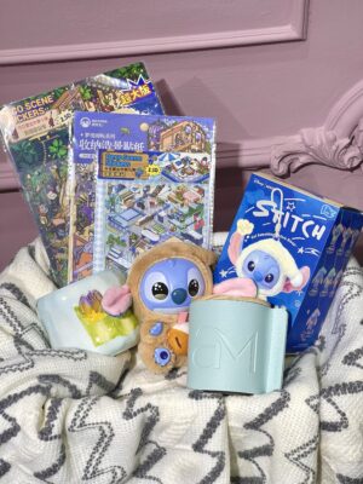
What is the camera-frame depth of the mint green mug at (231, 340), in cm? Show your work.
Edges: (188, 345), (286, 345)
Physical size parallel to the image plane ≈ 10.3 cm
Size in pixels = 286 − 188 = 98 px
Focal length ≈ 900 px
Distance from the camera = focal length × physical size ÷ size in pixels = 900 × 10.3 ÷ 98 = 94.6 cm
